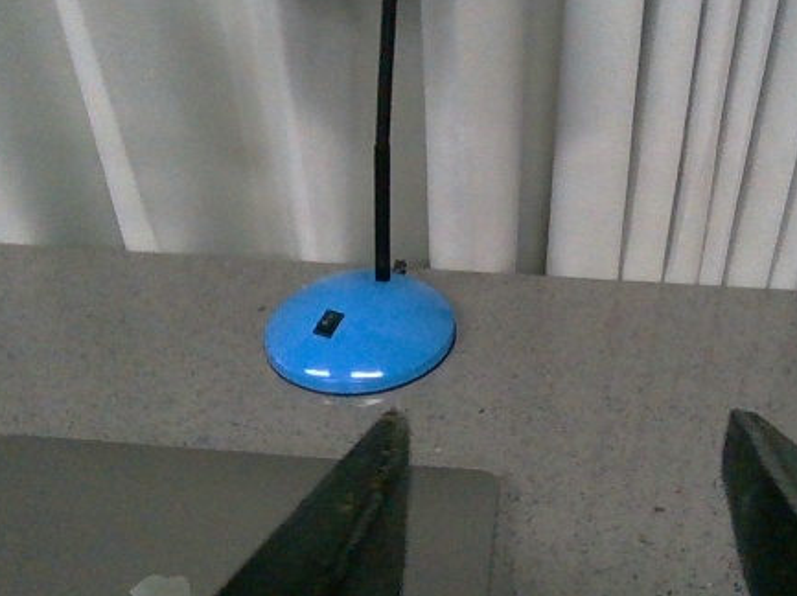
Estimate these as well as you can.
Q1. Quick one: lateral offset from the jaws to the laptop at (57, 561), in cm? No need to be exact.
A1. 23 cm left

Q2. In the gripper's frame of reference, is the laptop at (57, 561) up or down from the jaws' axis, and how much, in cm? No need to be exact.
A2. 25 cm down

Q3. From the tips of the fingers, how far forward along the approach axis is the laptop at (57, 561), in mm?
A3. 169 mm

